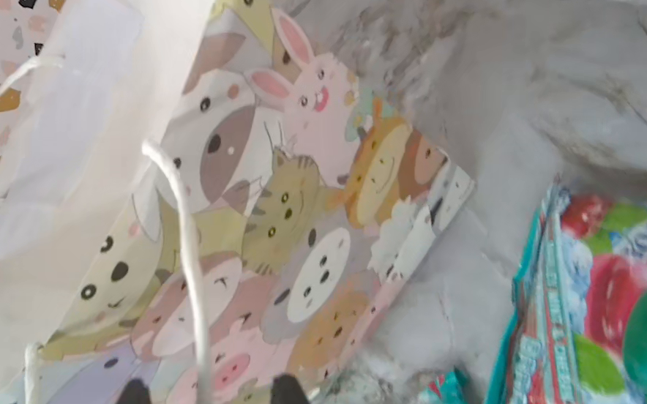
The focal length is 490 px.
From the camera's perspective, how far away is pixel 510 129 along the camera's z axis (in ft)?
1.216

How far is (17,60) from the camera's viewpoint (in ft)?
2.049

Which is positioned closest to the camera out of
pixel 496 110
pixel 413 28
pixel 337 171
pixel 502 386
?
pixel 337 171

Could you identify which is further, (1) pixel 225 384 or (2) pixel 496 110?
(2) pixel 496 110

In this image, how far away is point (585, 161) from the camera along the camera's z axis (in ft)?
1.120

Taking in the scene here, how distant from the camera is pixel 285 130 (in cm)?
19.9

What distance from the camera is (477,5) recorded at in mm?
410

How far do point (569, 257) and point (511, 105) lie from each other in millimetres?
117

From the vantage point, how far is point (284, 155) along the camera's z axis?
0.205 m

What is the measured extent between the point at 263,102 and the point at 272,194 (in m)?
0.041

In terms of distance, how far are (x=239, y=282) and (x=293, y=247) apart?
1.30 inches

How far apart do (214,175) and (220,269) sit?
0.139 ft

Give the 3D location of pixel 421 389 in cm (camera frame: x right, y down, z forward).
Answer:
(5.6, 10.9, 35.9)

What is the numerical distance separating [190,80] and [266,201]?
7.0cm

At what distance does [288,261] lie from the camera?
0.787 feet

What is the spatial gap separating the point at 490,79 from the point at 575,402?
0.202 metres

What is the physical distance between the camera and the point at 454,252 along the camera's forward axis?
370mm

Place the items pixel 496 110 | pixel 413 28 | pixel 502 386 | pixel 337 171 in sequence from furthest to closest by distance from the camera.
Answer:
pixel 413 28
pixel 496 110
pixel 502 386
pixel 337 171

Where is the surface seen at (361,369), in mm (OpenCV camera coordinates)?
(21, 108, 384)

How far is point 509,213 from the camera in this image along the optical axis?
0.357 metres

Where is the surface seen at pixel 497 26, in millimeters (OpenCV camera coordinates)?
(126, -126, 395)

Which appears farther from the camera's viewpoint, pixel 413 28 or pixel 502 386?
pixel 413 28

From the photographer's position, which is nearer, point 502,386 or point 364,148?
point 364,148
